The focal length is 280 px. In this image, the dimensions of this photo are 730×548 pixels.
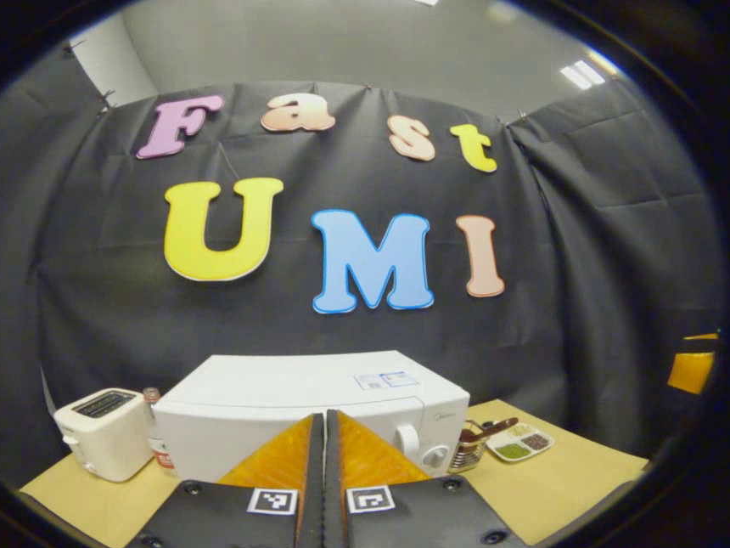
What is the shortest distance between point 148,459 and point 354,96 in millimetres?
1502

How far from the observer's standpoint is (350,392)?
35.5cm

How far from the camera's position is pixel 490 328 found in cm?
85.4

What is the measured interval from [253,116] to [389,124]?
1.664ft

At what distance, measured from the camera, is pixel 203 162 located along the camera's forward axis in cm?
67.6

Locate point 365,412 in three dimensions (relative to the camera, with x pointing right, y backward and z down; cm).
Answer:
(0.7, -29.5, 19.2)

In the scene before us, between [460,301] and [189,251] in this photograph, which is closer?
[189,251]

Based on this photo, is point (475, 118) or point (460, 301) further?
point (475, 118)

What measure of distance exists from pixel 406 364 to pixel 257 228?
0.535 meters

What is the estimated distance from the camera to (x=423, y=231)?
852 mm

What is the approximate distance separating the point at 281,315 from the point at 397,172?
0.650 metres

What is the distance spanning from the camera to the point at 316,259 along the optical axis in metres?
0.729

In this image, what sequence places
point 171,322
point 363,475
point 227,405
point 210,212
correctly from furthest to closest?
point 210,212 > point 171,322 > point 227,405 > point 363,475

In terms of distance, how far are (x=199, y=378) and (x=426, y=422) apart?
1.200 ft

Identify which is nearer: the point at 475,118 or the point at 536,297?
the point at 536,297

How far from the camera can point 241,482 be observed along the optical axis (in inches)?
2.57

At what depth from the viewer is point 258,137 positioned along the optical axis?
75.0 centimetres

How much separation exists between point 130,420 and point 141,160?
2.906 ft

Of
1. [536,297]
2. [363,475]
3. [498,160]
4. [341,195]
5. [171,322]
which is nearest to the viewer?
[363,475]

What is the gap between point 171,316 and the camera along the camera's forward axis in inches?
22.37

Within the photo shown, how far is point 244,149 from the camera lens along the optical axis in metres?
0.727

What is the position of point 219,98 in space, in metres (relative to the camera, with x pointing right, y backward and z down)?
(-0.522, -0.744, -0.809)

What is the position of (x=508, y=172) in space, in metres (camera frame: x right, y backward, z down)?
(0.705, -1.091, -0.553)
